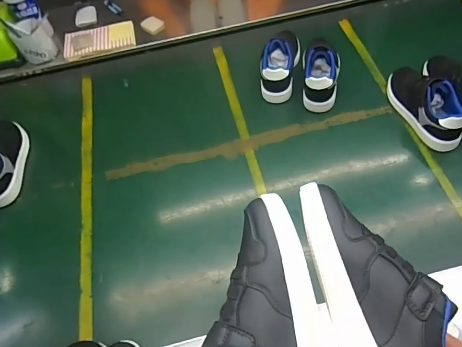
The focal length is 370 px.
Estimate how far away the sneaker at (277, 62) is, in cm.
89.0
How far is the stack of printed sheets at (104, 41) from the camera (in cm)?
99.9
